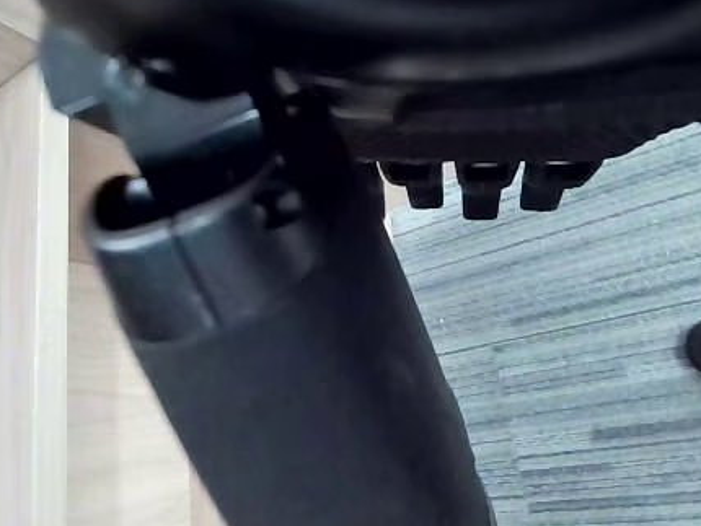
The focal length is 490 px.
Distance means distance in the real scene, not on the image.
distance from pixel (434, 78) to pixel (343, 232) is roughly 2.0 centimeters
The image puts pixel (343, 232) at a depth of 5.9 centimeters.
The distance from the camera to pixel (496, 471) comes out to 58.3 centimeters.
